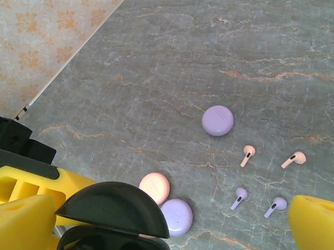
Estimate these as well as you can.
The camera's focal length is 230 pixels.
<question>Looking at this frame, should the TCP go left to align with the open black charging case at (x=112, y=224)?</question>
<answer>Yes</answer>
